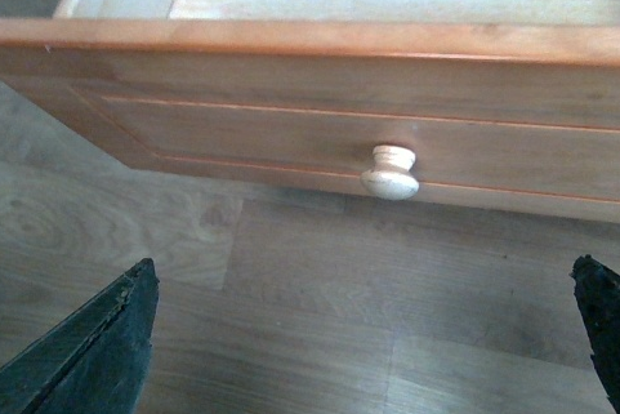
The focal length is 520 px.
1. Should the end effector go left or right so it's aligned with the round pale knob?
Right
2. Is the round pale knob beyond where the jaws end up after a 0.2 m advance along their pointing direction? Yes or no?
No
